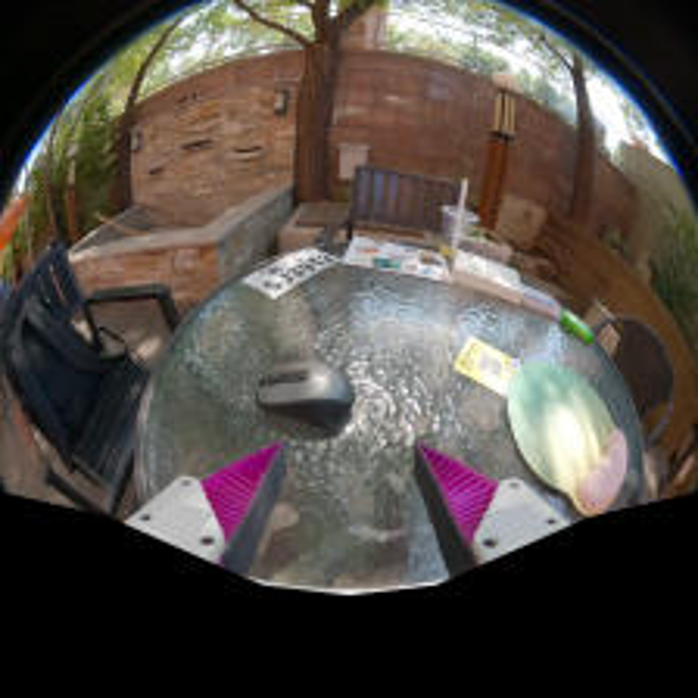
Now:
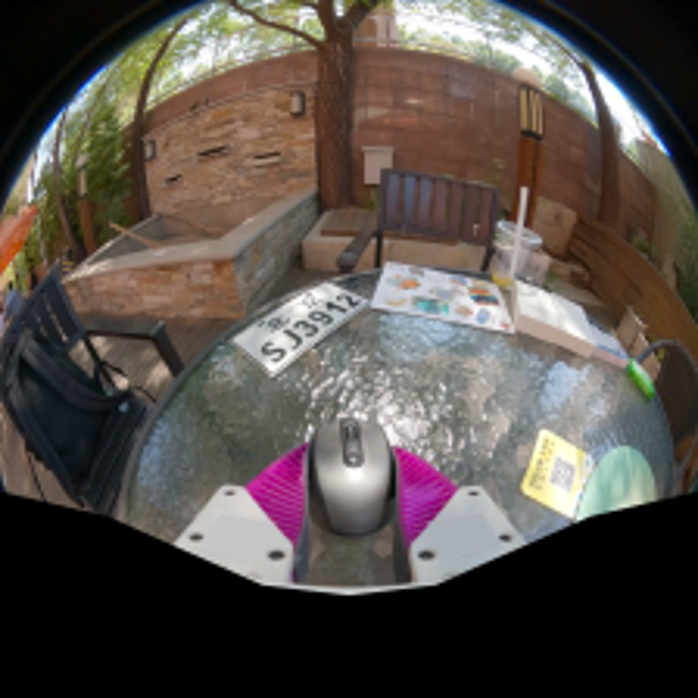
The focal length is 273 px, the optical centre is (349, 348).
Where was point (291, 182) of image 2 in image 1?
[269, 176]
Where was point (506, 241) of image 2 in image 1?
[449, 220]
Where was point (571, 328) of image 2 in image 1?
[501, 280]
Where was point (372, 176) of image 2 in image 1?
[346, 172]
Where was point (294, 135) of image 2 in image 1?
[275, 132]
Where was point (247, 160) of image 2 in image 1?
[229, 154]
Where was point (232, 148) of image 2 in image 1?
[214, 141]
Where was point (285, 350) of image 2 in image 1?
[280, 285]
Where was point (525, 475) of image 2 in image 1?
[456, 359]
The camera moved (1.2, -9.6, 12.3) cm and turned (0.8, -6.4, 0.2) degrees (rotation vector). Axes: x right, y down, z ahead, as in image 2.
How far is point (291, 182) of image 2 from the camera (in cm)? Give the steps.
Same point in image 1: (269, 176)
Lens distortion: too large to triangulate
Depth by eye ≈ 257.6 cm
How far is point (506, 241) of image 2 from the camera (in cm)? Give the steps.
Same point in image 1: (449, 220)
Lens distortion: too large to triangulate
Depth by eye ≈ 37.4 cm
